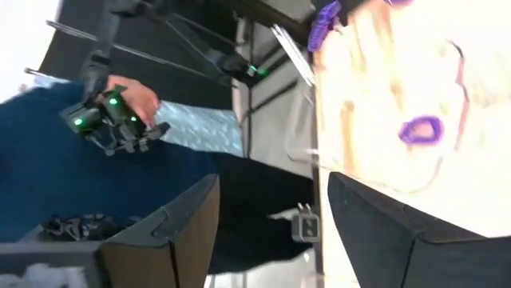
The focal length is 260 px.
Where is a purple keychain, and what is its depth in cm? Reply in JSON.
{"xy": [412, 136], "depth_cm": 38.0}
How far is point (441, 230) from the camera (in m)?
0.060
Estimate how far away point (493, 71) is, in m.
0.312
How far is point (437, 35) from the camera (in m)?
0.376
